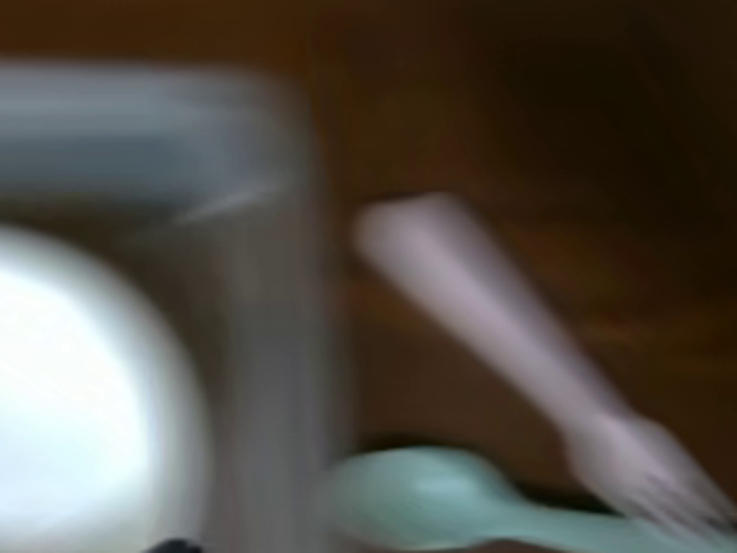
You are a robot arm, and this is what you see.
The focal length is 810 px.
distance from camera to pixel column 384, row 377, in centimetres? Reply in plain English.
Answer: Seen from the camera, pixel column 384, row 377 lies at a depth of 27.6 cm.
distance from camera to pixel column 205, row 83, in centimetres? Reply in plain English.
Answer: Seen from the camera, pixel column 205, row 83 lies at a depth of 27.9 cm.
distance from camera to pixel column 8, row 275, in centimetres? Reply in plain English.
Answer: Seen from the camera, pixel column 8, row 275 lies at a depth of 26.9 cm.
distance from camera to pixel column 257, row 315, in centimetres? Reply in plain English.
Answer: Seen from the camera, pixel column 257, row 315 lies at a depth of 27.5 cm.
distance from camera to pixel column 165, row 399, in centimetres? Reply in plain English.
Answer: Seen from the camera, pixel column 165, row 399 lies at a depth of 27.2 cm.
